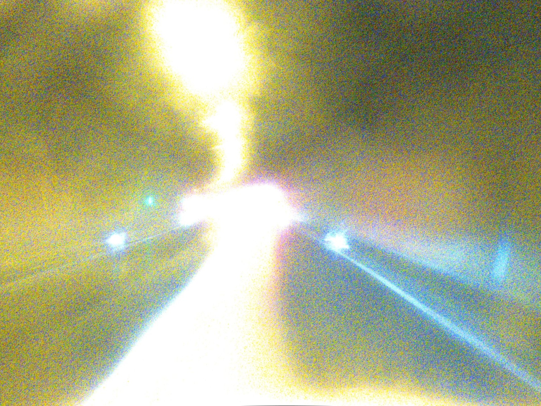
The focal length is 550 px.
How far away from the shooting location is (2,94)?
12.8 meters

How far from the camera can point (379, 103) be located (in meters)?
16.9

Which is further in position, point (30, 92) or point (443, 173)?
point (30, 92)

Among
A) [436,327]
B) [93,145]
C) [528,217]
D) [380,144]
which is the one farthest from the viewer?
[93,145]

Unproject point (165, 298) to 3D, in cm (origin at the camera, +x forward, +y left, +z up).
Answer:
(813, 155, -135)

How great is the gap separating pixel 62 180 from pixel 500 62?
13.9 meters

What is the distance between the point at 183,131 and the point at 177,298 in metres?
21.0

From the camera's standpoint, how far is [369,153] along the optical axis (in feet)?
65.0

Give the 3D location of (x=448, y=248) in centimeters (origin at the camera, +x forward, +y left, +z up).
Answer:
(1165, -384, -93)

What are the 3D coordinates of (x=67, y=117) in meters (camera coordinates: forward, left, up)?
(16.77, 6.19, 2.48)

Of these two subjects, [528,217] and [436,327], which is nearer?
[436,327]

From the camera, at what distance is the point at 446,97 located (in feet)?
38.0

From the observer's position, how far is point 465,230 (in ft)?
35.6

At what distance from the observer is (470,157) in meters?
10.6

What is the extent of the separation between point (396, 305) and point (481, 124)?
3887mm

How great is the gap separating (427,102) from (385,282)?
4619mm

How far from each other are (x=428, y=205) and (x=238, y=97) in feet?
26.6

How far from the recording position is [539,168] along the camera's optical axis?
792 cm

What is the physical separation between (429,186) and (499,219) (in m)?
3.97

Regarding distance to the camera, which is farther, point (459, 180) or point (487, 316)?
point (459, 180)

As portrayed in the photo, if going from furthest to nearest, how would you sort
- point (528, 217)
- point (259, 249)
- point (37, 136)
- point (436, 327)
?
point (259, 249) > point (37, 136) > point (528, 217) > point (436, 327)

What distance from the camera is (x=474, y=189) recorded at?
1024 centimetres

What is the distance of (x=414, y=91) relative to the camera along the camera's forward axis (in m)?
13.5
